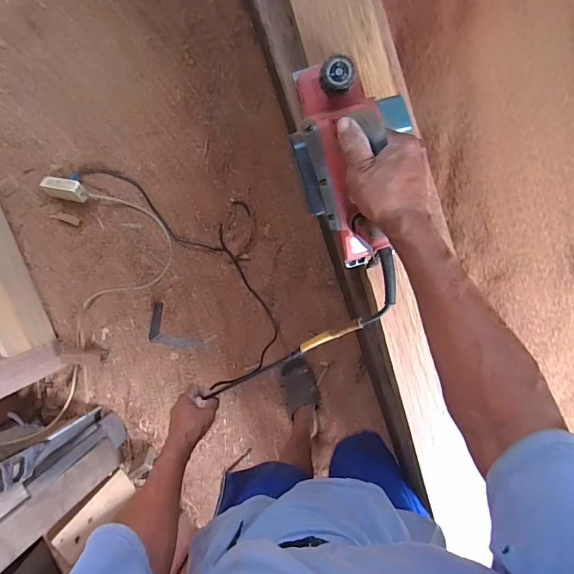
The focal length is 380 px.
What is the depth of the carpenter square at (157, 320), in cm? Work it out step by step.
Opposite edges: (153, 301), (200, 347)
True size ≈ 21.8 cm
Size in pixels = √((200 - 153)² + (347 - 301)²) = 66 px
Depth = focal length · true size / size in pixels = 380 · 21.8 / 66 = 125.5 cm
